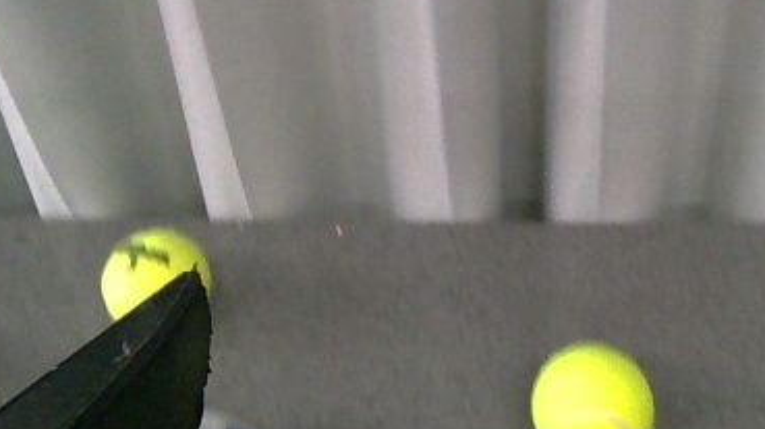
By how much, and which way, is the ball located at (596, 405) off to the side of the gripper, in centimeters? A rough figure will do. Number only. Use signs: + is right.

+6

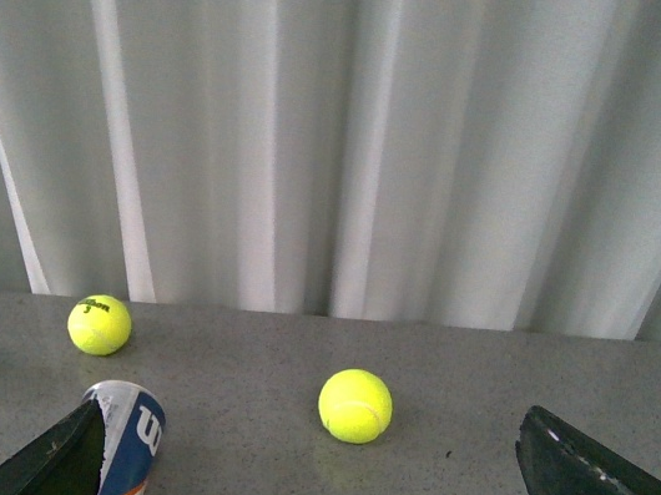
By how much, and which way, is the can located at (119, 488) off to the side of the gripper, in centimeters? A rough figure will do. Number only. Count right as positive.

-11

